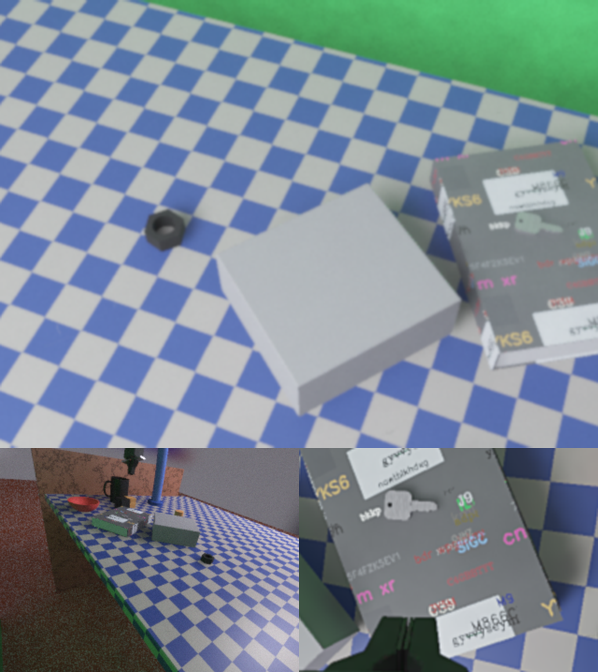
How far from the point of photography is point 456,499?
0.267 meters

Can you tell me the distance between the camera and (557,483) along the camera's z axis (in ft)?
0.912

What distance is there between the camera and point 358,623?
32.7cm

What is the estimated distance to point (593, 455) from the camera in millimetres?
270

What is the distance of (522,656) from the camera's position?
29.4 cm

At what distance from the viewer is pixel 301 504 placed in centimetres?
33.4
